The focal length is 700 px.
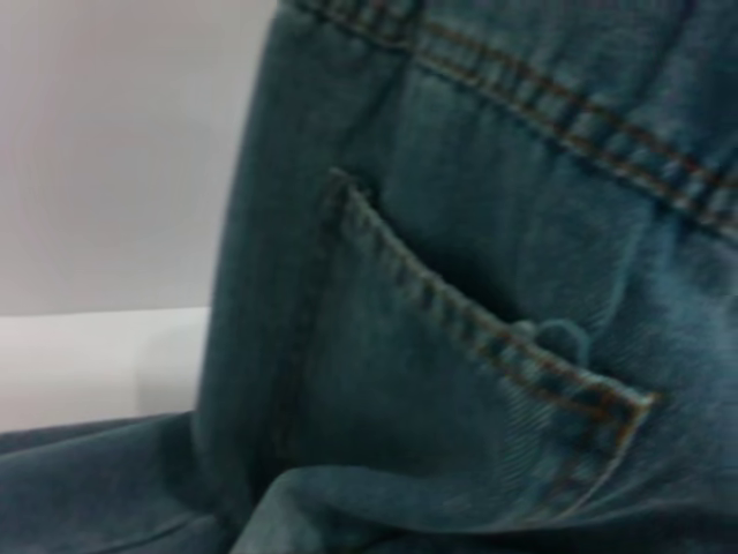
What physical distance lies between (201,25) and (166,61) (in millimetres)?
22

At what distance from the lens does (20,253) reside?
33.0cm

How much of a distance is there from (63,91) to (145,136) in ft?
0.132

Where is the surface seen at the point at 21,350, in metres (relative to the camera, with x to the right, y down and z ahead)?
(-0.147, 0.030, 0.308)

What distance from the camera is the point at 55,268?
34.2 centimetres

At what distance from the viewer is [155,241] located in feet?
1.186

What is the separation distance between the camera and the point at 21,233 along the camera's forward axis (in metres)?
0.326

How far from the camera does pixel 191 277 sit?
0.385 m

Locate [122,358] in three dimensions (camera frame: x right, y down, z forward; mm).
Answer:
(-109, 36, 324)

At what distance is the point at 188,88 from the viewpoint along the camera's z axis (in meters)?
0.322

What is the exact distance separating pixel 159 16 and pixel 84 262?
0.409ft

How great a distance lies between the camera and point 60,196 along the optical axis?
324 mm

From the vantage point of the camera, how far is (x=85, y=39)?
290 mm

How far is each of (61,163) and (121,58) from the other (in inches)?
2.16

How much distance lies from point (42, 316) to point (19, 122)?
9.1 centimetres

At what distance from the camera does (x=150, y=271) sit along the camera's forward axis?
0.370 m

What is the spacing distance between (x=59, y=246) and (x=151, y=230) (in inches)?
1.71

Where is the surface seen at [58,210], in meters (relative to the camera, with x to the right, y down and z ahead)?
(-0.140, -0.032, 0.328)
